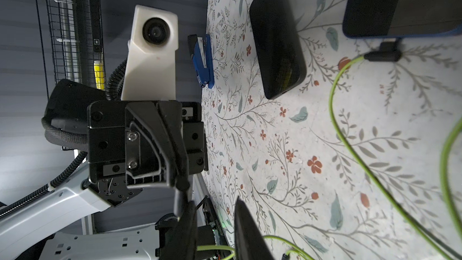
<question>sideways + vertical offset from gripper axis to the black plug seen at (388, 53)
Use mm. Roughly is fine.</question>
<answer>right: 113 mm and up: 63 mm</answer>
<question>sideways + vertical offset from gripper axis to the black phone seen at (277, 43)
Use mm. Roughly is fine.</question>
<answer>right: 72 mm and up: 52 mm</answer>
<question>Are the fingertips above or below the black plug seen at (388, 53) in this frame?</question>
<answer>below</answer>
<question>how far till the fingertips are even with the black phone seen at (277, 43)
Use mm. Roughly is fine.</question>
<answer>roughly 173 mm</answer>
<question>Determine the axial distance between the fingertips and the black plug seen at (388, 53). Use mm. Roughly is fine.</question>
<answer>roughly 63 mm</answer>
